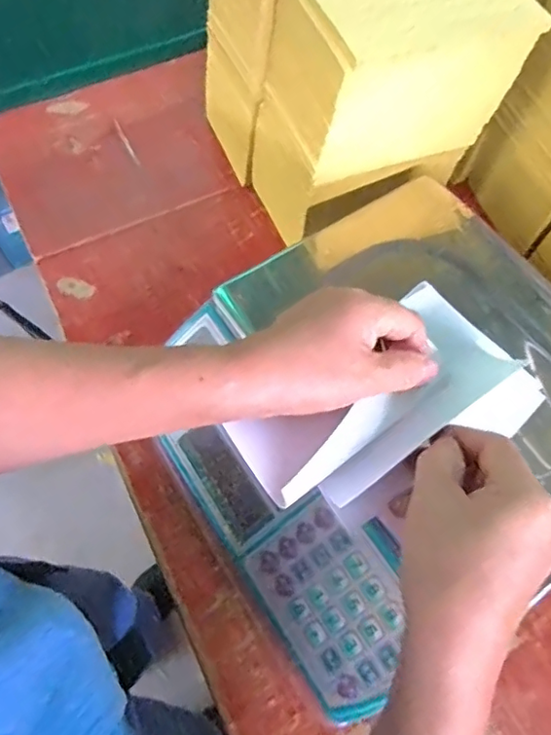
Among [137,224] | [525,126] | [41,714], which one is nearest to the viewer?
[41,714]

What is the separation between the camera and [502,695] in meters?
0.41

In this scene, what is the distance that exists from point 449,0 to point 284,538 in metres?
0.42

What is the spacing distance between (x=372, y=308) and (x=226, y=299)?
0.15m

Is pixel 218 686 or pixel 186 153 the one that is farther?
pixel 186 153

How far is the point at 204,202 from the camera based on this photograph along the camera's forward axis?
59.7cm

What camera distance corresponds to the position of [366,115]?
1.374 ft

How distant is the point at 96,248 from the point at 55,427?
320 millimetres

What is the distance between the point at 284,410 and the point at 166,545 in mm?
204

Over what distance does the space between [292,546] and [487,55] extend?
0.39 meters

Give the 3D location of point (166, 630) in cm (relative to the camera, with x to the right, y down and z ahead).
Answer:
(-22.9, 55.1, 121.7)

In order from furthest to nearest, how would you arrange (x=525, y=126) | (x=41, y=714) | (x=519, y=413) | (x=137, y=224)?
(x=137, y=224) → (x=525, y=126) → (x=519, y=413) → (x=41, y=714)

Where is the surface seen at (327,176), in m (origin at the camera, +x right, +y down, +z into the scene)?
(0.044, -0.161, 0.463)

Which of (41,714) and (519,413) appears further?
(519,413)

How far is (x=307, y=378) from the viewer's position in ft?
0.98

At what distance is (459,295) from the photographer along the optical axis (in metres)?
0.44

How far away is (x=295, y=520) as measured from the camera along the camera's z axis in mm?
395

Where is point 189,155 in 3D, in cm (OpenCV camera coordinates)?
(-10.0, -24.6, 63.4)

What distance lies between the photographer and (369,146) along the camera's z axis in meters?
0.45

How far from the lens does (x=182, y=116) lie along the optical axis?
65.6 cm

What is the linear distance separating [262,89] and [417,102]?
14.9cm

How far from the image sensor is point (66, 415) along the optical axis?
298 mm

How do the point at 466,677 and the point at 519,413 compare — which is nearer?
the point at 466,677
